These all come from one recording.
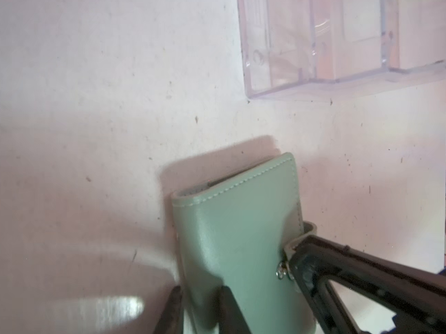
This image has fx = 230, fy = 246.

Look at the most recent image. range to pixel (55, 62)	0.065 metres
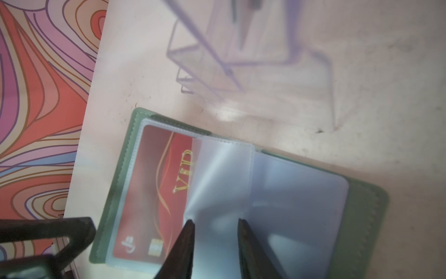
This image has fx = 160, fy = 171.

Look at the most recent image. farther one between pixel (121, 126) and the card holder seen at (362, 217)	Pixel (121, 126)
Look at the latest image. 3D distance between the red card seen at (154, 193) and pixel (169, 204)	0.012 metres
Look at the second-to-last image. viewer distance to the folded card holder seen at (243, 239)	0.101 metres
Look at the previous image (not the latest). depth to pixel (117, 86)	0.077 metres
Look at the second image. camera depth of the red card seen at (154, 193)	0.107 metres
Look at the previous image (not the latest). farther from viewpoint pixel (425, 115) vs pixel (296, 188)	Pixel (425, 115)
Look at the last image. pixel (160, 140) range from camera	0.109 metres
